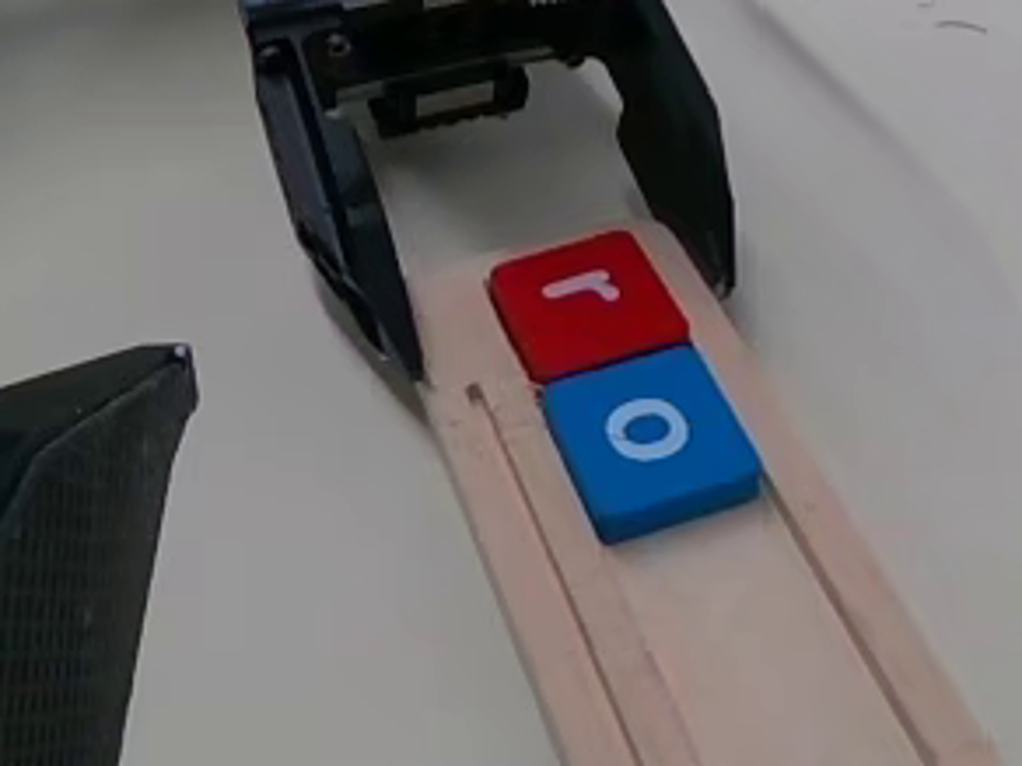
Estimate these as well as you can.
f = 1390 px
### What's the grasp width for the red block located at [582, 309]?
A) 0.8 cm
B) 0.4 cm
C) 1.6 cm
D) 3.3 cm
D

